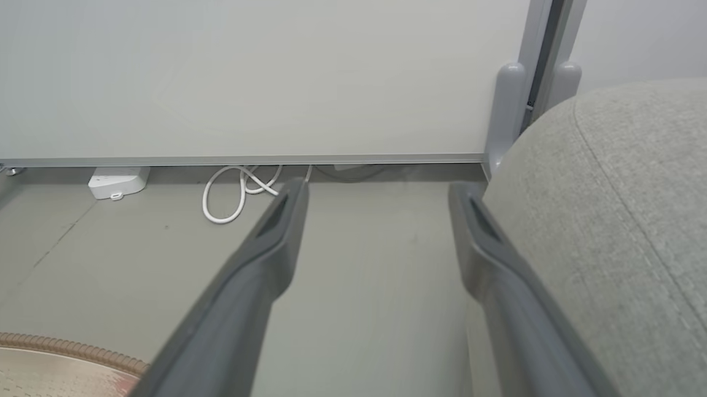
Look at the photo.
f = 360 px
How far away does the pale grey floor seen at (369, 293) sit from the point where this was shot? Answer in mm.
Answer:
about 516mm
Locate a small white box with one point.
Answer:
(117, 182)
